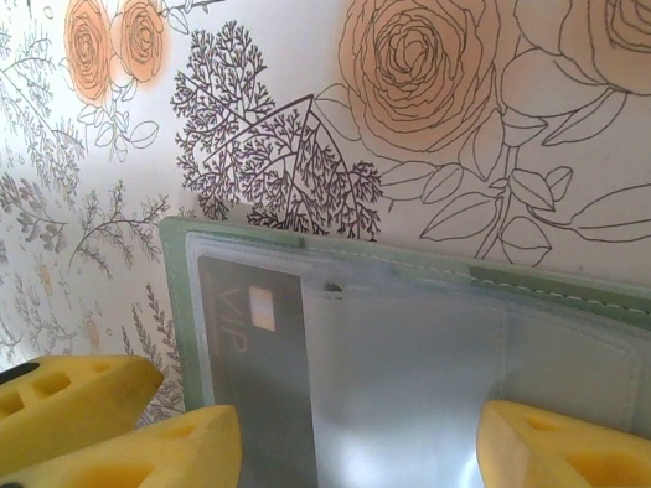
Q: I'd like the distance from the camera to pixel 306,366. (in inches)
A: 4.7 inches
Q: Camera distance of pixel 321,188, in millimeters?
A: 116 millimeters
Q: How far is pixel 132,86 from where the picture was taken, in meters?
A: 0.168 meters
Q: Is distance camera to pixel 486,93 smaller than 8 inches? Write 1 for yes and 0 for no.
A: 1
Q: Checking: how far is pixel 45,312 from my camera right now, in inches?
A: 11.2 inches
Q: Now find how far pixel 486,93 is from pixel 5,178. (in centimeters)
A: 29.6 centimeters
